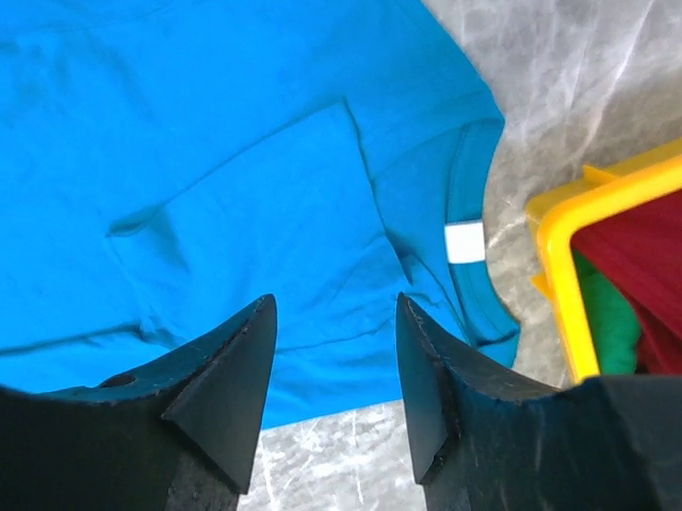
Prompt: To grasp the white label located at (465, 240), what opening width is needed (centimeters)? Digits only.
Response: 2.3

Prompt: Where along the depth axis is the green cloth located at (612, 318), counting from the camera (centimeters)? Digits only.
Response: 24.1

